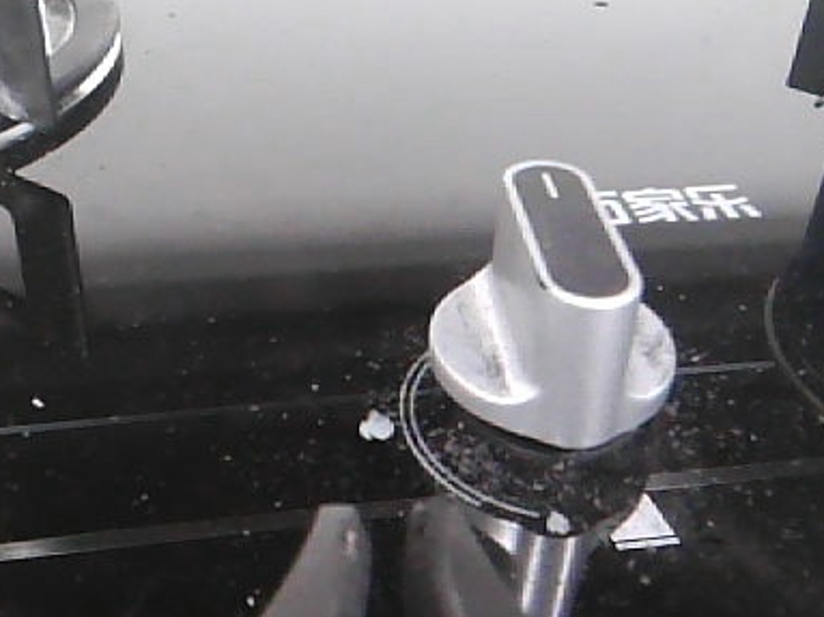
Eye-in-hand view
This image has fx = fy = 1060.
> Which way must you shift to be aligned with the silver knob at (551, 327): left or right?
Right.
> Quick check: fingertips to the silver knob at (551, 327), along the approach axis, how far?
0.051 meters.
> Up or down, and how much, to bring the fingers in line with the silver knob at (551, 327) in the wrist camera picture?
Up 0.009 meters.
